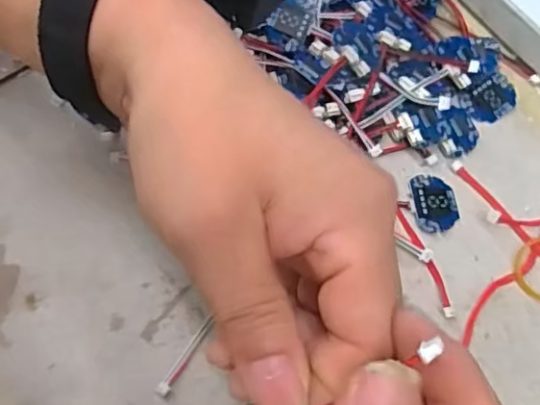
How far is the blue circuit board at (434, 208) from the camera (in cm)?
29.6
